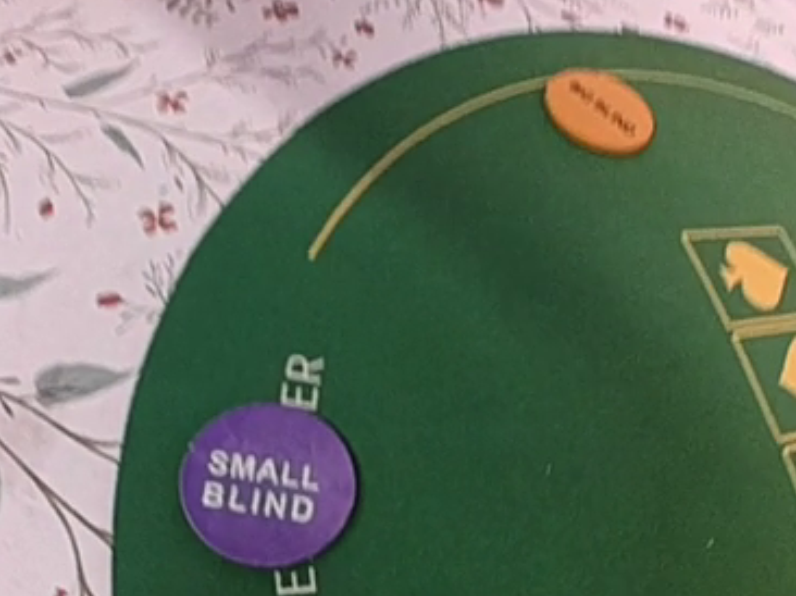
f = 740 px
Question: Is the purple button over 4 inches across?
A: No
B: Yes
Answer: A

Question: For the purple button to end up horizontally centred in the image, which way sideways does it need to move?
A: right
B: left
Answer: A

